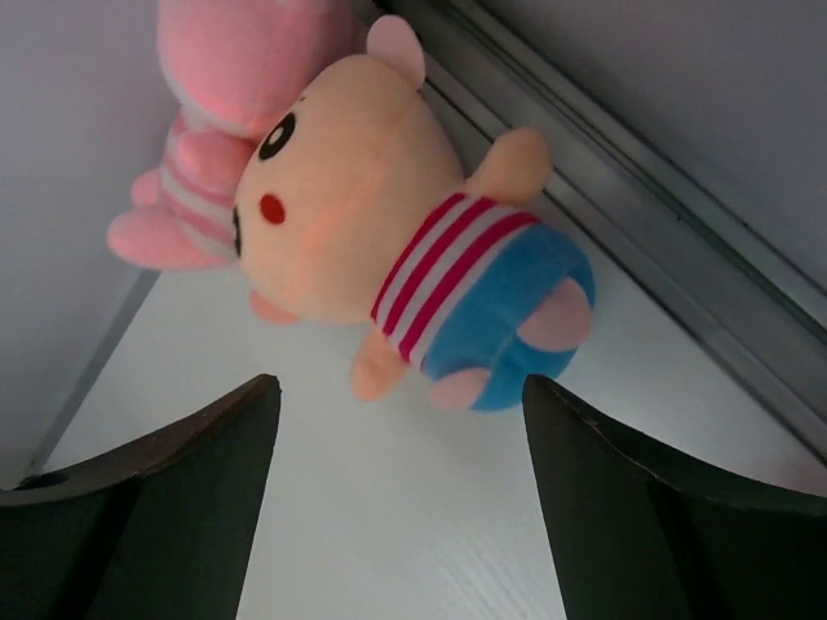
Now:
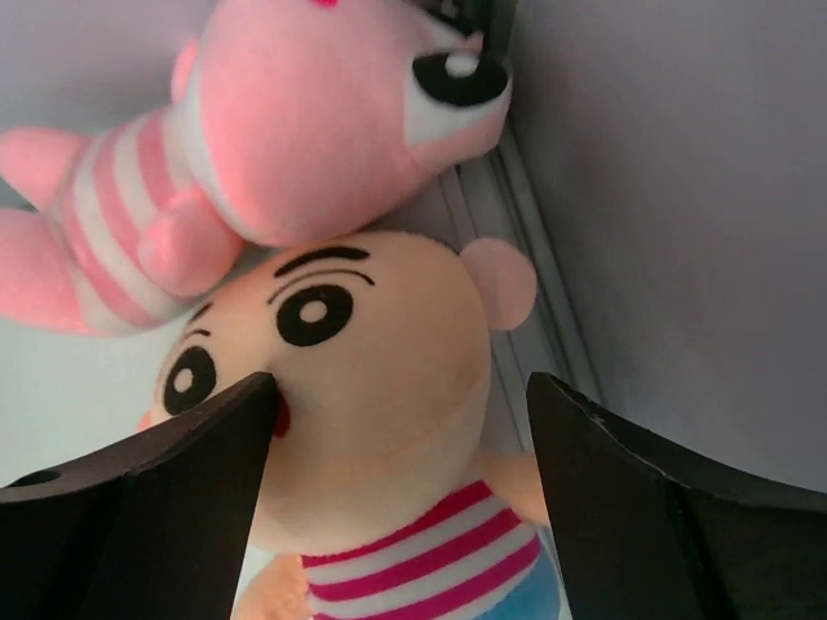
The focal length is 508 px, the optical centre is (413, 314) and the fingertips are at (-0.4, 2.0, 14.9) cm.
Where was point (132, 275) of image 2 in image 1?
[202, 203]
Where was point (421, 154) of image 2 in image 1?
[296, 4]
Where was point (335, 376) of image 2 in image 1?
[295, 164]
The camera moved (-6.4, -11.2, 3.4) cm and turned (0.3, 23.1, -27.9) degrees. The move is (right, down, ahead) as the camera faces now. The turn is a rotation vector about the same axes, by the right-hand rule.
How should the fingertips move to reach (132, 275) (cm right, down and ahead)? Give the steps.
In image 1: (202, 203)
Lens distortion: small
With the camera's turn undone = (202, 203) rotated by (-0.3, -23.1, 27.9) degrees = (17, 9)
Disparity in y = 9 - 275 = -266 px
Pixels from centre = 9 - 314 = -305 px
Depth = (focal length · move down - pixels from centre · move ahead) / disparity = (508 · (-11.2) - (-305) · 3.4) / (-266) = (-5689.6 - (-1037)) / (-266) = -4652.6 / (-266) = 17.5 cm
Right of the camera = (x - centre x) · depth / focal length = (132 - 413) · 17.5 / 508 = -9.7 cm
Down from the camera = (y - centre y) · depth / focal length = (275 - 314) · 17.5 / 508 = -1.3 cm
From the fingertips = (right, down, depth) - fingertips = (-9.7, -1.3, 17.5) - (-0.4, 2.0, 14.9) = (-9.3, -3.3, 2.6) cm
Would the fingertips close on that exact spot? no
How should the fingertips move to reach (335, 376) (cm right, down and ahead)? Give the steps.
In image 1: (295, 164)
Lens distortion: small
With the camera's turn undone = (295, 164) rotated by (-0.3, -23.1, 27.9) degrees = (159, 45)
Disparity in y = 45 - 376 = -331 px
Pixels from centre = 45 - 314 = -269 px
Depth = (focal length · move down - pixels from centre · move ahead) / disparity = (508 · (-11.2) - (-269) · 3.4) / (-331) = (-5689.6 - (-914.6)) / (-331) = -4775 / (-331) = 14.4 cm
Right of the camera = (x - centre x) · depth / focal length = (335 - 413) · 14.4 / 508 = -2.2 cm
Down from the camera = (y - centre y) · depth / focal length = (376 - 314) · 14.4 / 508 = 1.8 cm
From the fingertips = (right, down, depth) - fingertips = (-2.2, 1.8, 14.4) - (-0.4, 2.0, 14.9) = (-1.8, -0.2, -0.5) cm
Would the fingertips close on that exact spot? yes
